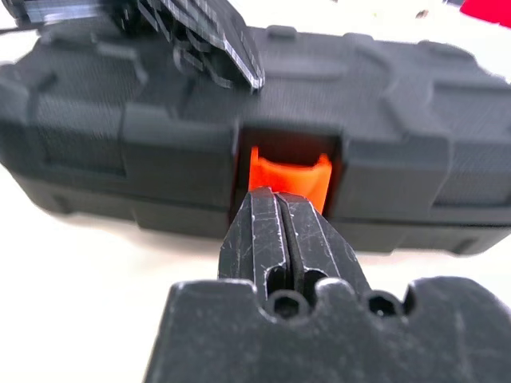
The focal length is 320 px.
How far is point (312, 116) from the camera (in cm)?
10.7
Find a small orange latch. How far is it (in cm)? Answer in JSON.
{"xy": [287, 176], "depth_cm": 10.3}
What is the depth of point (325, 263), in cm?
6.2
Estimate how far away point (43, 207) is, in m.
0.141
